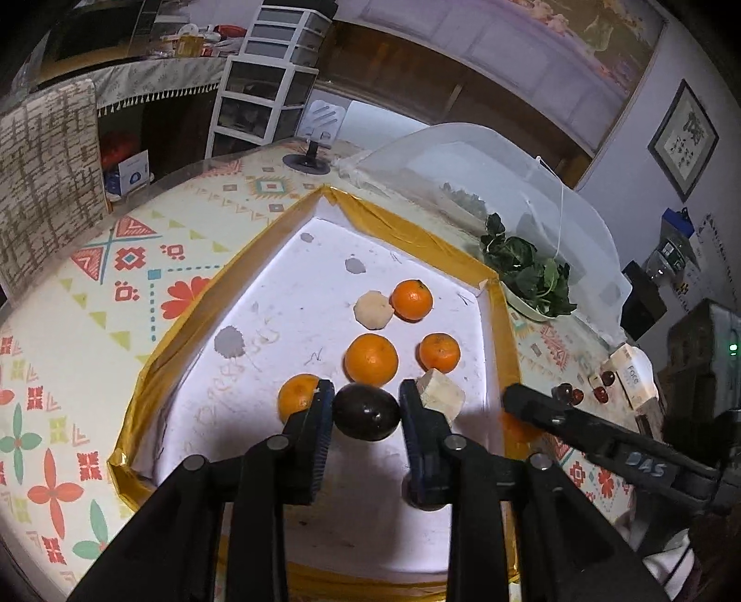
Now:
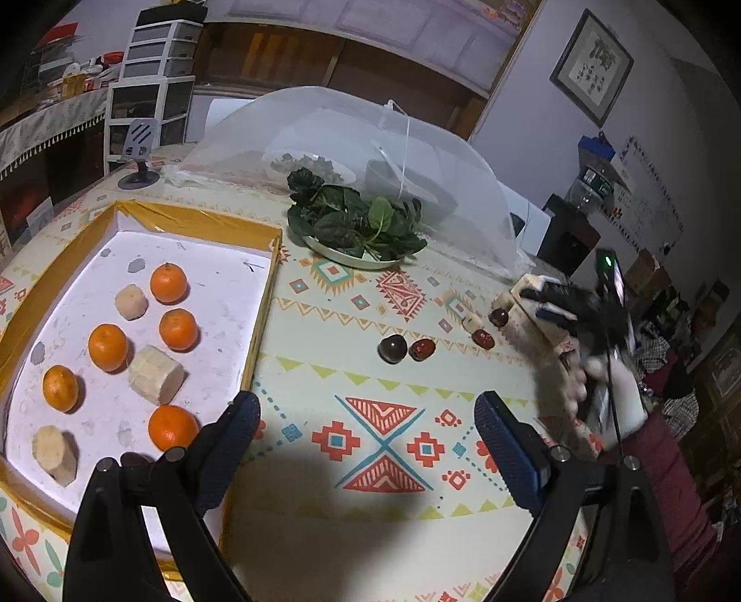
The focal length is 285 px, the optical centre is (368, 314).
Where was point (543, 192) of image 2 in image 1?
[625, 259]
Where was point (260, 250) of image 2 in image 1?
[468, 284]
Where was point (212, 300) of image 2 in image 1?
[443, 325]
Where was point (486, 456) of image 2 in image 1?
[602, 485]
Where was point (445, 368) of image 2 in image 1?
hidden
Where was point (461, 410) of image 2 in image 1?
hidden
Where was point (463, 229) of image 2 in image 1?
[589, 295]
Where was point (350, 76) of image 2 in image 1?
[472, 108]
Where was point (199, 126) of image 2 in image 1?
[313, 120]
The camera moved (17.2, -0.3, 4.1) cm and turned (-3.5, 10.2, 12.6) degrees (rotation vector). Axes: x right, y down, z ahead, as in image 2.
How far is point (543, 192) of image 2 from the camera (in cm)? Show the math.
In image 1: (625, 259)
Lens distortion: too large to triangulate
Estimated depth ≈ 138.7 cm
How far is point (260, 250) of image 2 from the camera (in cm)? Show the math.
In image 1: (468, 284)
Lens distortion: too large to triangulate
Estimated depth ≈ 30.0 cm
